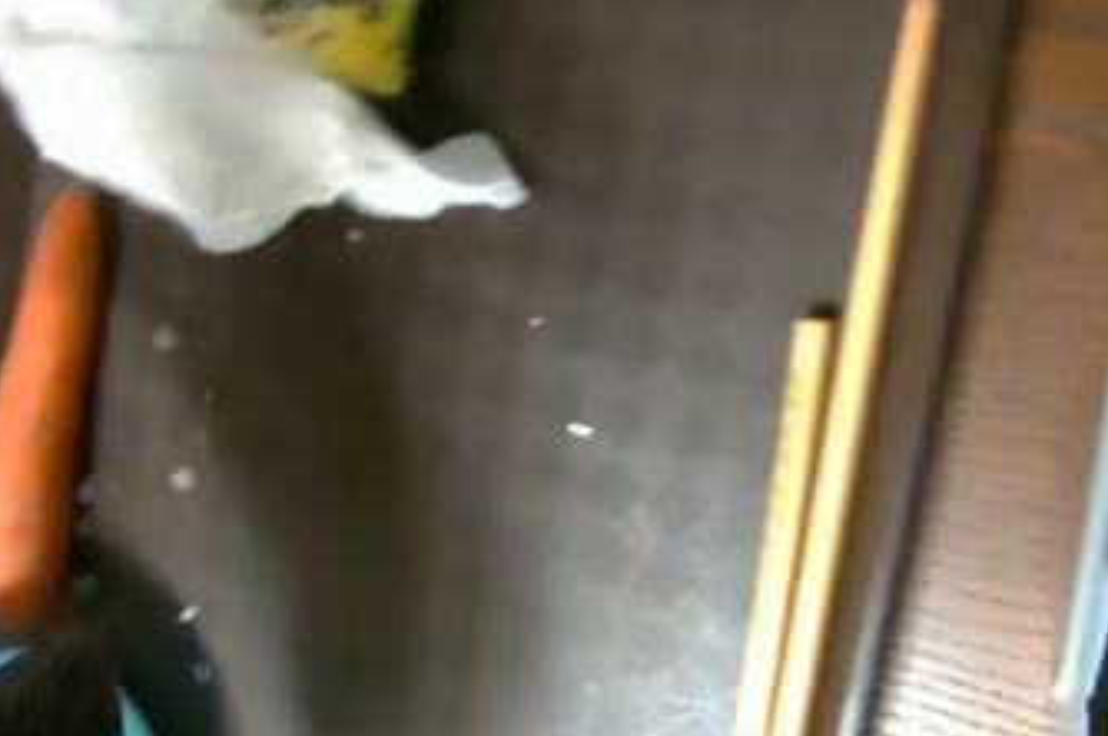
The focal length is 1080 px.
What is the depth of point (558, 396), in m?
0.270
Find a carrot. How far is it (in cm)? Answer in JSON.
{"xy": [38, 409], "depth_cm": 32.0}
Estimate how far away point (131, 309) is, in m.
0.327
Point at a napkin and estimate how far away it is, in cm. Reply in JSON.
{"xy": [184, 48], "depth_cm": 27.0}
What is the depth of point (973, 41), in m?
0.225
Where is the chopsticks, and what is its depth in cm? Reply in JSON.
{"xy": [847, 432], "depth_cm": 23.7}
